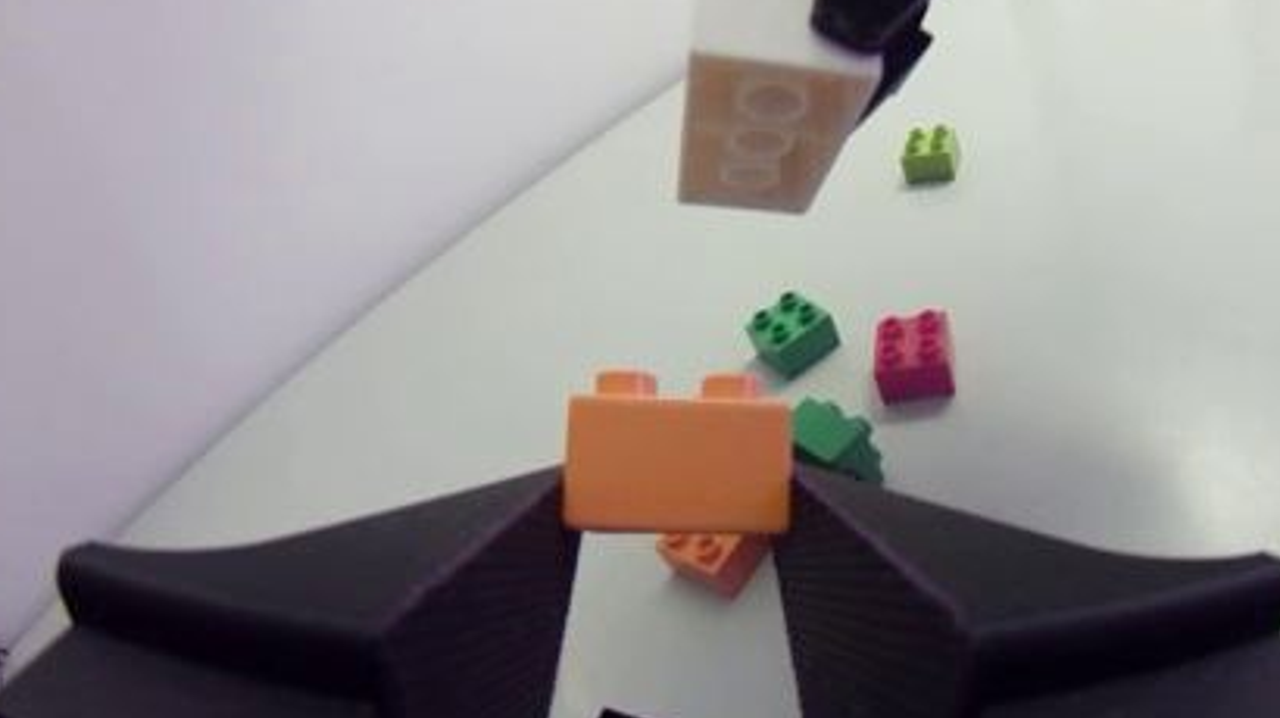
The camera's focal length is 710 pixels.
Q: How long would the orange brick at pixel [675, 460] be if I held it up to a ruler?
A: About 3.4 centimetres.
Q: What width must the gripper clear to close on the orange brick at pixel [675, 460]?
A: About 1.9 centimetres.
